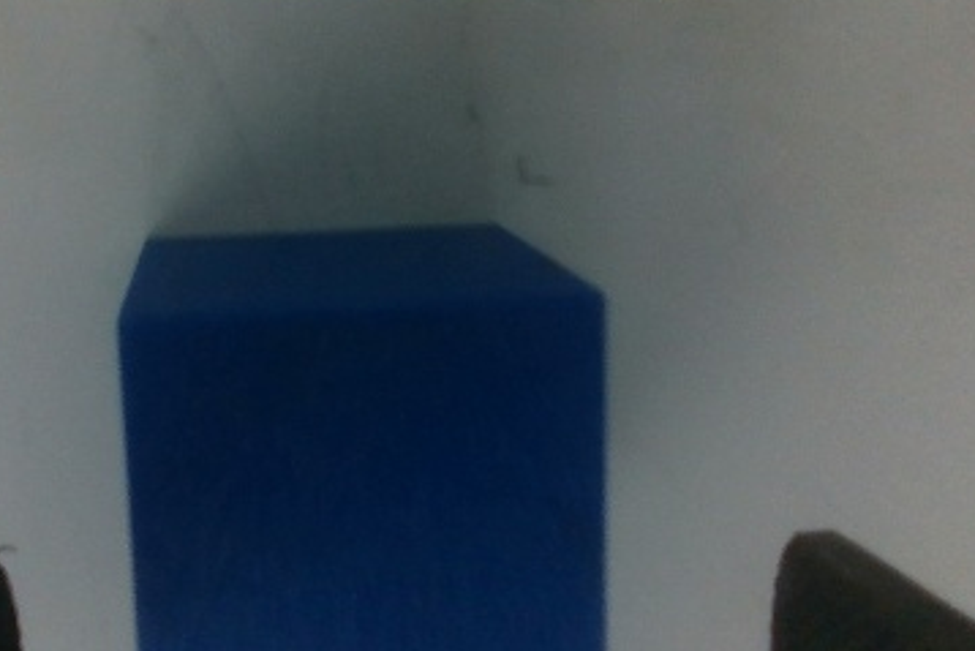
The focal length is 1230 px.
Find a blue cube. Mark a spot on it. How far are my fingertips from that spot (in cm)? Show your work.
Where the fingertips would meet: pixel (408, 621), depth ≈ 11.9 cm
Blue cube: pixel (363, 497), depth ≈ 11.7 cm
Ahead = object depth − fingertip depth = 11.7 − 11.9 = -0.2 cm
Right of the fingertips ≈ -0.4 cm
Down from the fingertips ≈ -1.2 cm
Distance = √(ahead² + right² + down²) = √((-0.2)² + (-0.4)² + (-1.2)²) = 1.3 cm
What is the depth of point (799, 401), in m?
0.176
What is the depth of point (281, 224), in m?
0.164
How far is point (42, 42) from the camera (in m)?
0.156
